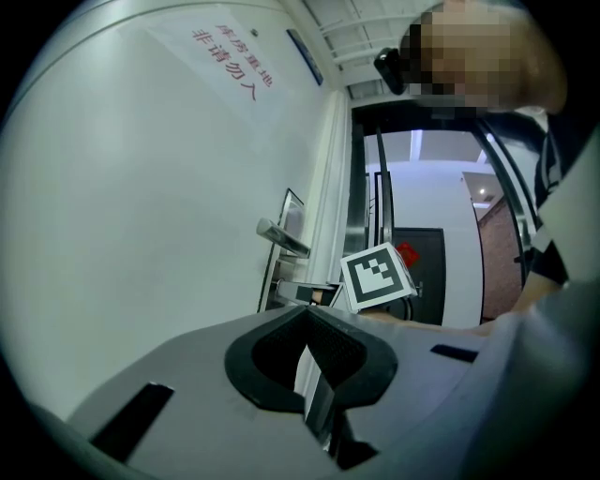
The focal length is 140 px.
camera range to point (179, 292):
0.13 metres
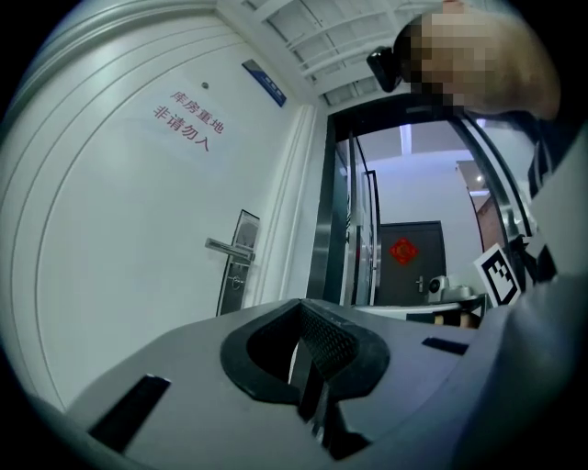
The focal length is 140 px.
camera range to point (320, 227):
0.69 metres
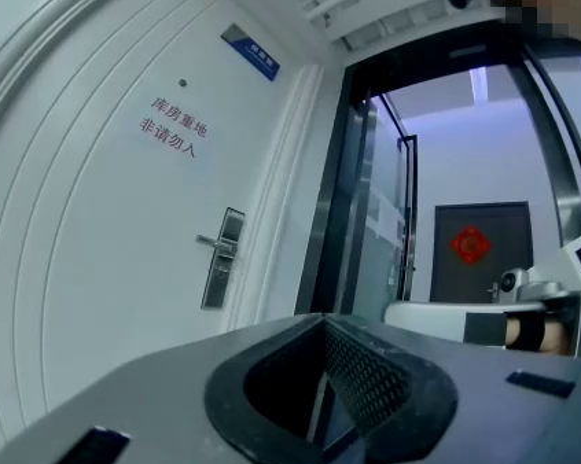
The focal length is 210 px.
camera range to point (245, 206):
0.74 metres
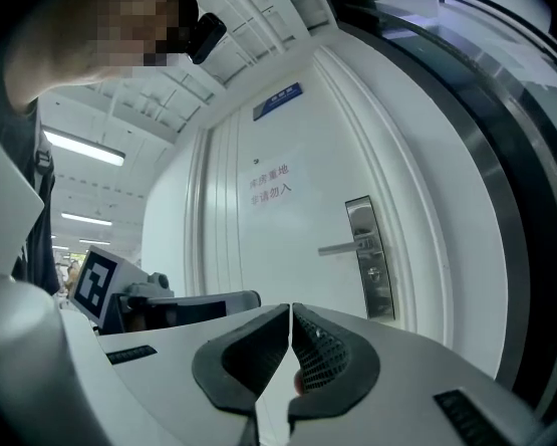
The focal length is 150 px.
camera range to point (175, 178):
1.14 metres
